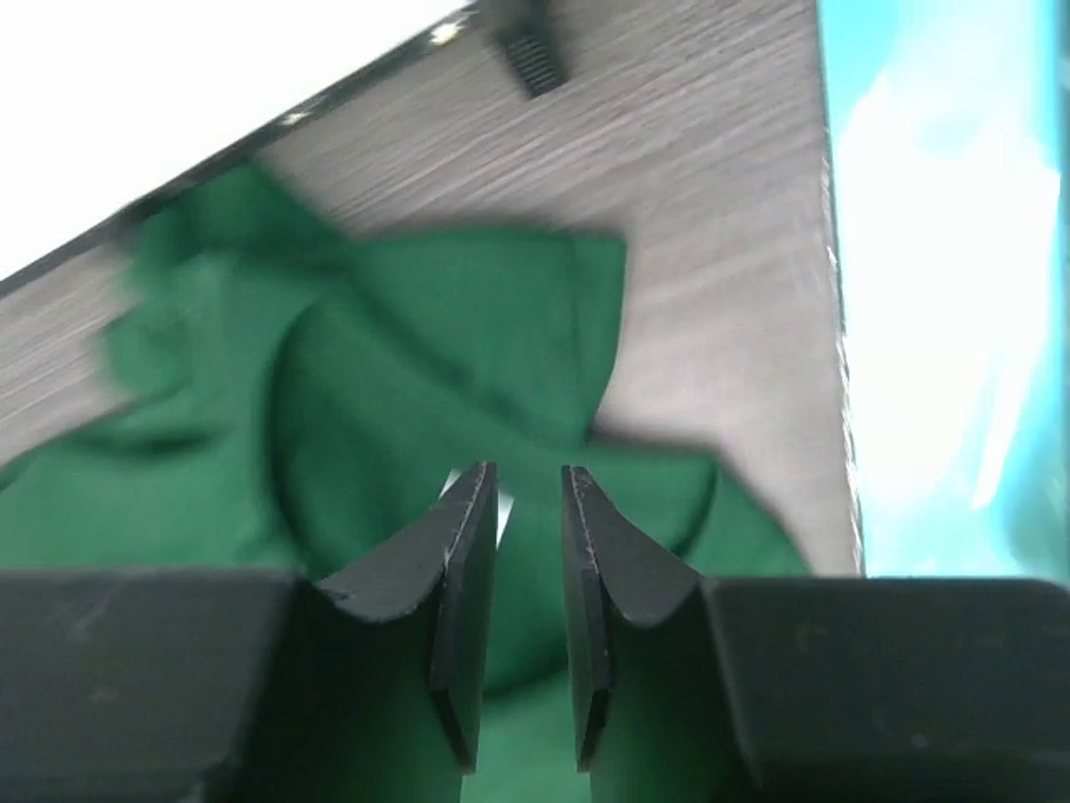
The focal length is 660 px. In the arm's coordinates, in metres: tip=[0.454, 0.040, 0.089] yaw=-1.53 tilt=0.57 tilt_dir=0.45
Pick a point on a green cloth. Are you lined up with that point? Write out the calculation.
Green cloth: at (313, 375)
Where the gripper would land: (582, 383)
Gap right in the image: about -0.085 m
Gap up in the image: about 0.001 m
Image right, in the arm's axes = (cos(yaw), sin(yaw)) = (cos(-1.53), sin(-1.53)) = (0.041, -0.999)
Image up, in the arm's axes = (-sin(yaw), cos(yaw)) = (0.999, 0.041)
Move = gap right * image right + gap up * image up = -0.085 * (0.041, -0.999) + 0.001 * (0.999, 0.041) = (-0.002, 0.085) m
New position = tip + move = (0.454, 0.040) + (-0.002, 0.085) = (0.452, 0.125) m
Distance to move = sqrt((-0.002)^2 + 0.085^2) = 0.085 m
Lined up (within 0.02 m)? 0.085 >= 0.02, so no
